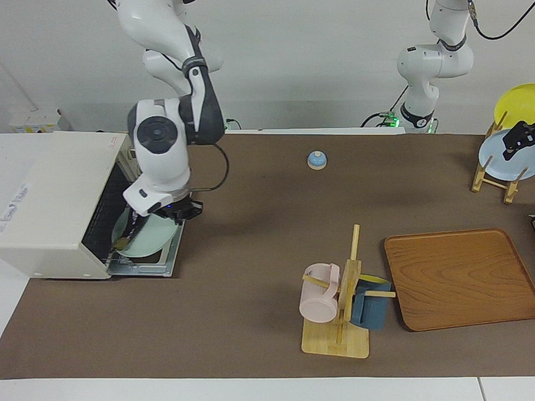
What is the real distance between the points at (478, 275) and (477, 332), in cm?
15.5
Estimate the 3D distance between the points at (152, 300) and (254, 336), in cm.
28.2
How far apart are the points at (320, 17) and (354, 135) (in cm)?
64.5
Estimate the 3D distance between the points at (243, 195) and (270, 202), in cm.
9.1
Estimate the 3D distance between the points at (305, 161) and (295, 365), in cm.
63.2
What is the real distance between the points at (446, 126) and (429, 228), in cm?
129.1
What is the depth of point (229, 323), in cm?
85.3
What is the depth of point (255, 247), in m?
0.97
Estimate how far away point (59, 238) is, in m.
0.75
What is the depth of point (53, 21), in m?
1.48
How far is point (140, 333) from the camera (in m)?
0.84
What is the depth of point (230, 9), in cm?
147.6
